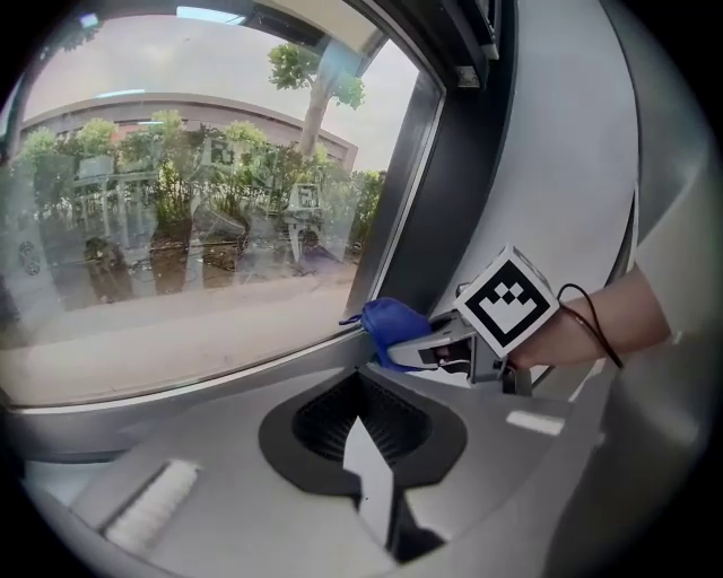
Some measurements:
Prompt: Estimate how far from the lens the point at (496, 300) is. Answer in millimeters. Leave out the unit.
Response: 111

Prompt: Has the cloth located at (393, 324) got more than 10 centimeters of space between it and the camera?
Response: yes

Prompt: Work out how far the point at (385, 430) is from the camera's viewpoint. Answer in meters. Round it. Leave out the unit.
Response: 0.08

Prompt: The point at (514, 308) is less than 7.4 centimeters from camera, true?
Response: no

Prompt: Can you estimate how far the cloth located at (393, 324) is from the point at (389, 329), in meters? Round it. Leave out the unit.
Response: 0.01

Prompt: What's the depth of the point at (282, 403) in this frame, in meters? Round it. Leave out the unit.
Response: 0.06

